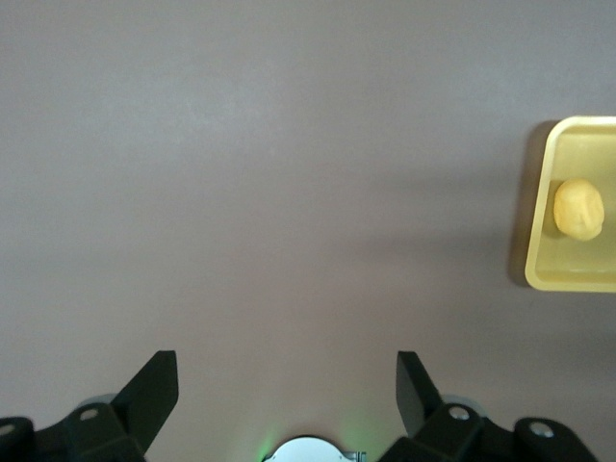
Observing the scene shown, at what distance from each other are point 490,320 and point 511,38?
16.94 inches

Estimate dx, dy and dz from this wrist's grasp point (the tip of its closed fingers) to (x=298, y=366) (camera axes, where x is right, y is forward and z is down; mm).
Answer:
(-11, 496, 170)

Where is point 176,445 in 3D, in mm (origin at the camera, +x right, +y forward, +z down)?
(-261, 718, 408)

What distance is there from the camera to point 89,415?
4.11 inches

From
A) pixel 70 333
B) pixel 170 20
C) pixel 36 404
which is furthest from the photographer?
pixel 36 404

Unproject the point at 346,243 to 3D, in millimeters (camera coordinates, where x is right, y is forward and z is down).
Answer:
(56, 600, 14)

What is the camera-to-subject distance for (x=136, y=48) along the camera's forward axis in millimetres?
544

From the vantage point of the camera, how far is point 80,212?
0.61m

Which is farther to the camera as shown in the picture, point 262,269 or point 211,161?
point 262,269

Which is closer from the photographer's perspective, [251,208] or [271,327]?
[251,208]

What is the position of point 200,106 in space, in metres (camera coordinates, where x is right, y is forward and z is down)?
(-0.166, 0.560, -0.194)

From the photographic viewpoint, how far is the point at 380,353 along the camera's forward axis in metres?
0.65

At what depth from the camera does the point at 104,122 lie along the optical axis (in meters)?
0.57

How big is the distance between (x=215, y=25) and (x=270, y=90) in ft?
0.39

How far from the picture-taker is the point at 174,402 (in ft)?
0.48

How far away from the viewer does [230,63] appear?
21.36 inches

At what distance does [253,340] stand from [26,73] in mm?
549

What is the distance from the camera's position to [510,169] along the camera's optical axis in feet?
1.83

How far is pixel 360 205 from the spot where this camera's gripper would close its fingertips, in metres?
0.44

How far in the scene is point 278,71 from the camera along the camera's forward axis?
54.2cm

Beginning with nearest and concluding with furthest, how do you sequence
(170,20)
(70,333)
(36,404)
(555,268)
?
(170,20), (555,268), (70,333), (36,404)

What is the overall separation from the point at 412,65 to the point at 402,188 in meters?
0.17

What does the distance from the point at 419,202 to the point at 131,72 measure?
477 mm

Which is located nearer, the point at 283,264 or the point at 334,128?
the point at 334,128

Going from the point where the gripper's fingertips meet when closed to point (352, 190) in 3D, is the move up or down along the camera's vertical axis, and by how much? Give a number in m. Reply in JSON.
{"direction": "up", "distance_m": 0.132}

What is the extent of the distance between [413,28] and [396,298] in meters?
0.41

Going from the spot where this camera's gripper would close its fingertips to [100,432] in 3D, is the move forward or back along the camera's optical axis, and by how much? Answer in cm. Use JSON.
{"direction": "back", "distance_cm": 6.7}
